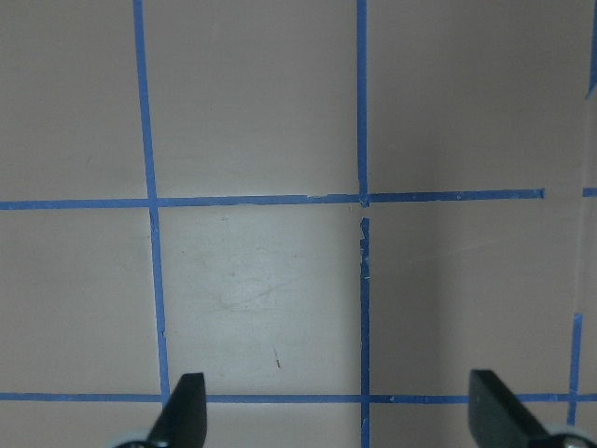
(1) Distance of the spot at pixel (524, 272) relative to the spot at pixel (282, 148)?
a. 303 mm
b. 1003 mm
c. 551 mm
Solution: a
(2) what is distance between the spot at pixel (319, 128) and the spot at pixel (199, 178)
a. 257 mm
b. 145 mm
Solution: b
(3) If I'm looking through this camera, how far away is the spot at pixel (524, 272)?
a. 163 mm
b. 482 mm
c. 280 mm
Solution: b
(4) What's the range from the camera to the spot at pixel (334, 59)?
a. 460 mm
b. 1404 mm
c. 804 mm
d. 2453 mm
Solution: a
